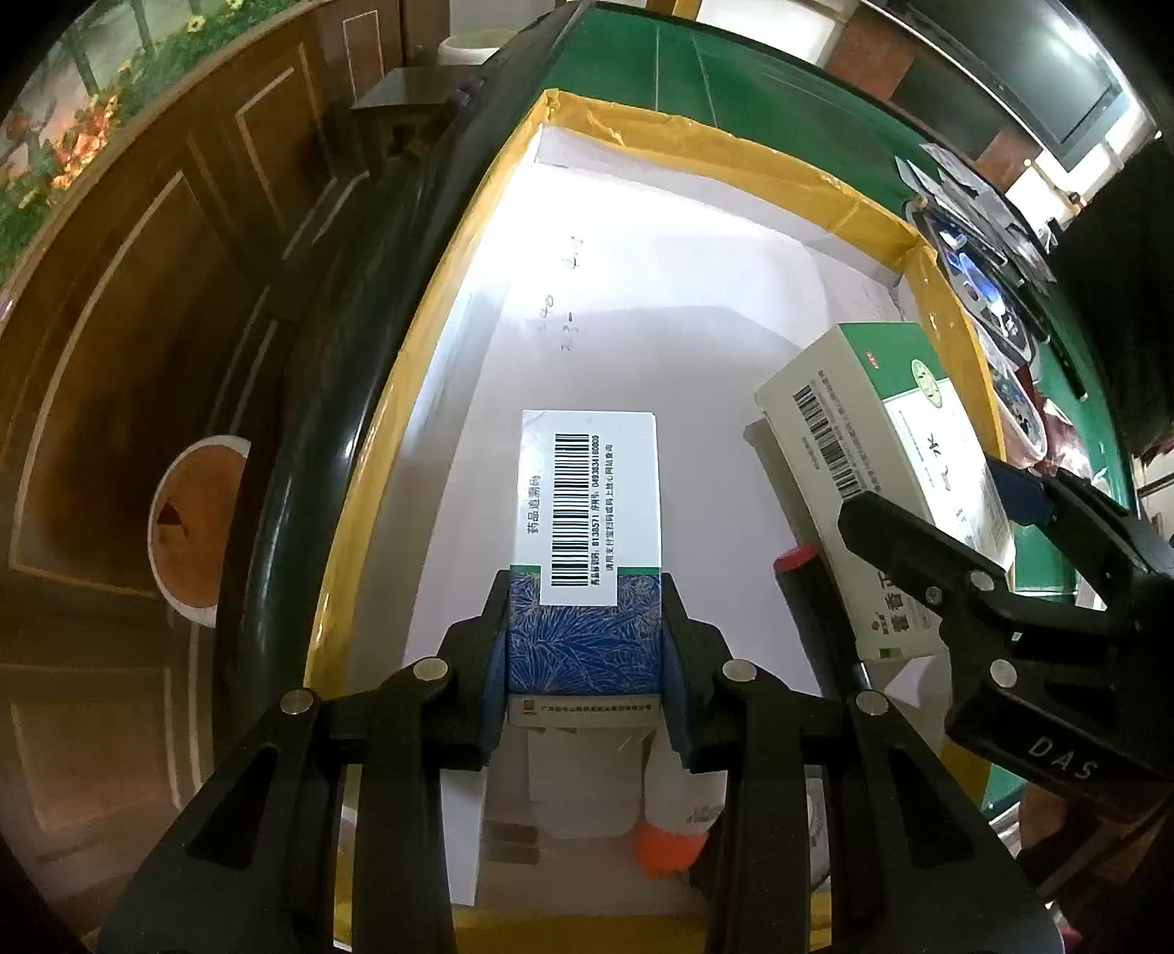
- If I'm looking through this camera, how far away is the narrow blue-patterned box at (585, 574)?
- 3.9 in
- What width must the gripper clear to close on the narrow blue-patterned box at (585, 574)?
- 1.3 in
